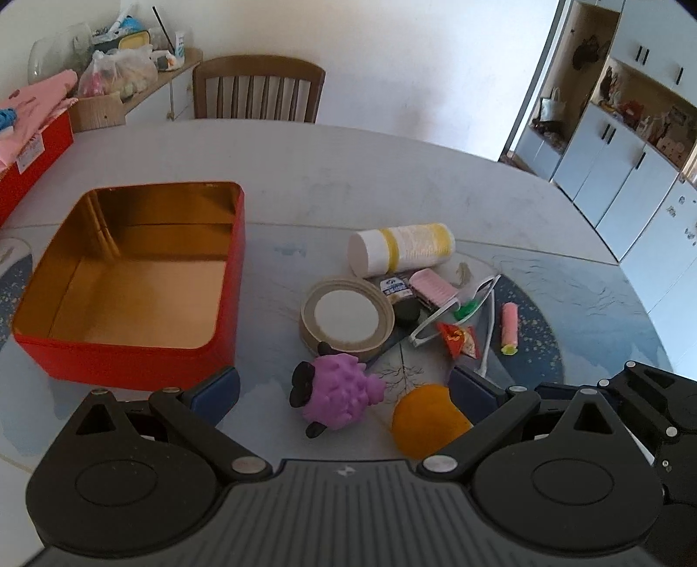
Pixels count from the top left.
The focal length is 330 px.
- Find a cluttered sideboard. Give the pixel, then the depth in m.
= [130, 74], 0.496 metres
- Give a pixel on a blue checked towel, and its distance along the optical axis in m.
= no blue checked towel in this image
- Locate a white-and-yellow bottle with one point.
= [403, 253]
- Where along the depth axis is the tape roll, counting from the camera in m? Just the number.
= 0.262
